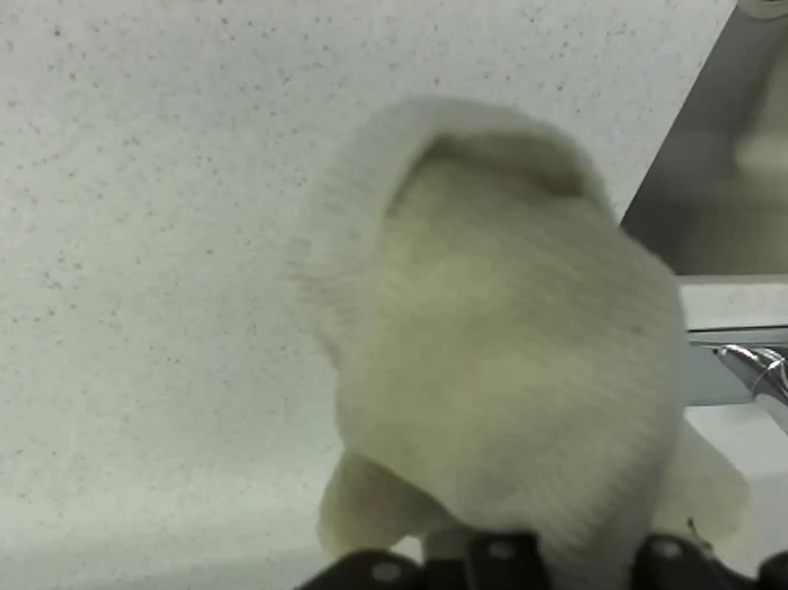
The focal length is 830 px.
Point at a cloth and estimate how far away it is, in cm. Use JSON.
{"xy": [509, 360], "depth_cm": 13.3}
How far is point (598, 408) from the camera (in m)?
0.13
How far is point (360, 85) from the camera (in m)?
0.31
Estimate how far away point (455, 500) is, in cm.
14.3
